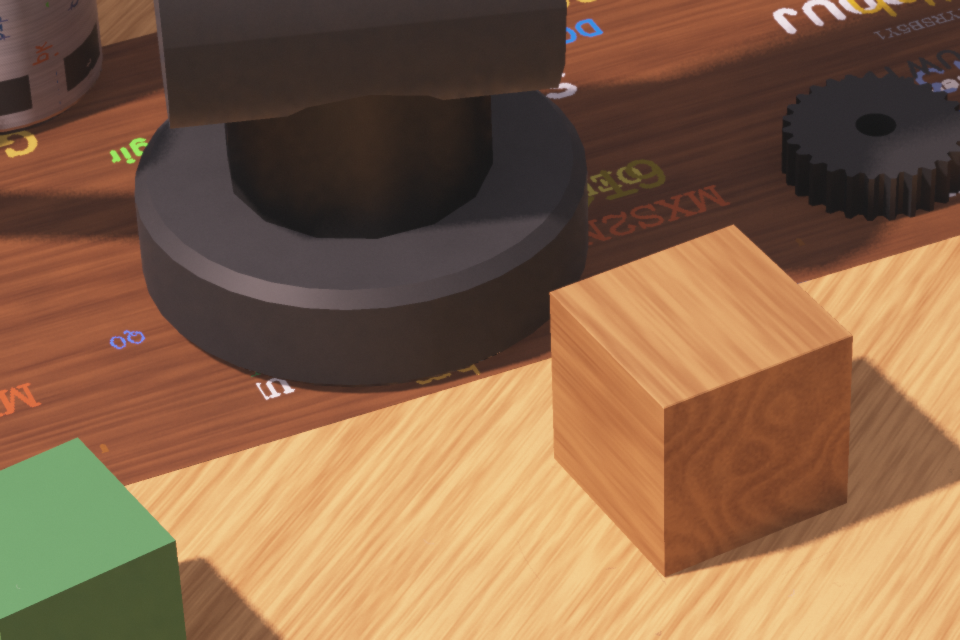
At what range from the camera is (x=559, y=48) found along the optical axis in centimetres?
104.0

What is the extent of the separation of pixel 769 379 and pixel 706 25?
0.852 ft

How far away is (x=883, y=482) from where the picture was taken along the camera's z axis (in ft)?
3.42

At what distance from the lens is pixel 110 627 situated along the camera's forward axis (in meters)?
0.96

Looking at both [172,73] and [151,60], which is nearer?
[172,73]

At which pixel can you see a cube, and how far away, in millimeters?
(700, 398), 983 millimeters

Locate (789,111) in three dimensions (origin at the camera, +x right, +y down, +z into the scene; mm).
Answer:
(95, -64, 1160)

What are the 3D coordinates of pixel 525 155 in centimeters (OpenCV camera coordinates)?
(1.3, -4.8, 111.1)

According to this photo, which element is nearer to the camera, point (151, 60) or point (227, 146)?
point (227, 146)

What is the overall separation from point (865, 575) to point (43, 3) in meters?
0.33

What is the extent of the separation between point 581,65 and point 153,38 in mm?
141

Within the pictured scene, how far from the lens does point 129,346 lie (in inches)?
43.35

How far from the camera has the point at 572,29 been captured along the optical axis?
1.23 metres

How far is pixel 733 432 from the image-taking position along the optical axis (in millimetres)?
996

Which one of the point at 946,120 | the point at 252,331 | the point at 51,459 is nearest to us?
the point at 51,459

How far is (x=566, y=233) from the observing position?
1.09 meters

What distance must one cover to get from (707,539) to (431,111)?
0.15 meters

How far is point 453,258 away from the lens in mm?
1071
